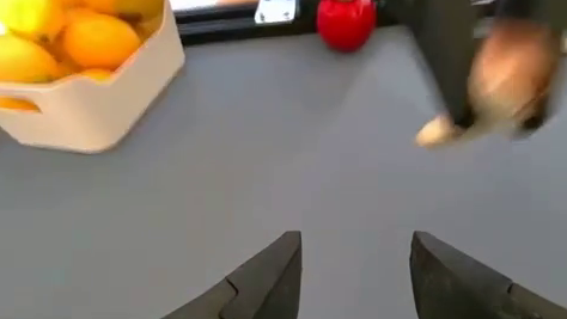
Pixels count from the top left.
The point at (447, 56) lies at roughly 89 millimeters from the camera.
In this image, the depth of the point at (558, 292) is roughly 221 millimeters.
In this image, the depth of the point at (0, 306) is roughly 291 millimeters.
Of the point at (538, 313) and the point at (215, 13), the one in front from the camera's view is the point at (538, 313).
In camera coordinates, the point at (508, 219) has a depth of 263 millimeters.
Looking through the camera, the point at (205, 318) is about 61 millimeters away.
